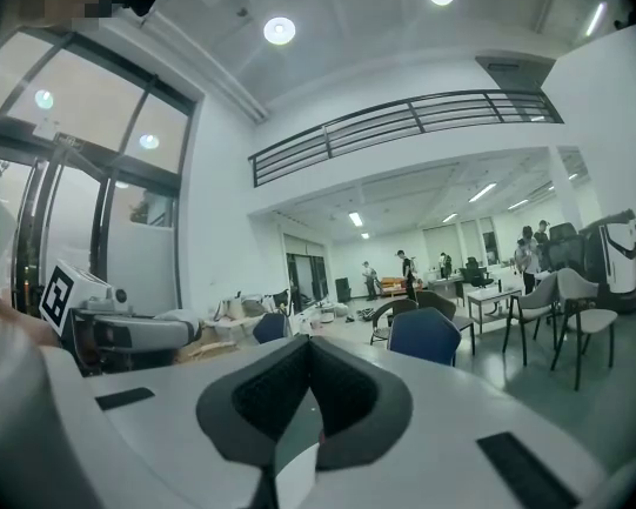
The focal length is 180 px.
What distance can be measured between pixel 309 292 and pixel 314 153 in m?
4.30

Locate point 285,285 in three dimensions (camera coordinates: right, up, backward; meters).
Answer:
(-0.806, -0.759, -4.295)

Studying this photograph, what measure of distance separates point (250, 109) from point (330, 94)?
2.02 metres

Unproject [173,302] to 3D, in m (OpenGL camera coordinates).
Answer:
(-2.165, -0.760, -2.168)

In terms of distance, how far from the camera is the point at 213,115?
2647 millimetres

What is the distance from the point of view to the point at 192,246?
219.8 centimetres

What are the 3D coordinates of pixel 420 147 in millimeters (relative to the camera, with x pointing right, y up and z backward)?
(1645, 1667, -2334)

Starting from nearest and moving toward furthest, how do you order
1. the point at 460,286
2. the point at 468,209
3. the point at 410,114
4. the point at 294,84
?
the point at 410,114 < the point at 294,84 < the point at 460,286 < the point at 468,209

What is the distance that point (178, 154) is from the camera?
2396 millimetres

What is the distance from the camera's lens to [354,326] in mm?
4561

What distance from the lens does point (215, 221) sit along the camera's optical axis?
2.64 m

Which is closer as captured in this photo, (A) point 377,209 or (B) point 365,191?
(B) point 365,191

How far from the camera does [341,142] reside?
2982 mm

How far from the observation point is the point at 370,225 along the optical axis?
617.8cm

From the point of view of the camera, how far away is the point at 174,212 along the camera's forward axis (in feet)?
7.63

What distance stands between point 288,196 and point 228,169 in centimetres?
136.2

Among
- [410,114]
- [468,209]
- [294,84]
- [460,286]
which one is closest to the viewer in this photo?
[410,114]

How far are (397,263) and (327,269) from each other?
2.84 metres

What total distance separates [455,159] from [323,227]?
4.32m

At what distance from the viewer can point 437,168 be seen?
9.494ft

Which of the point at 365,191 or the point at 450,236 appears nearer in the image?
the point at 365,191

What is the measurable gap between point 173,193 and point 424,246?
794.8cm

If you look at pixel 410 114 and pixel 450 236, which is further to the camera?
pixel 450 236
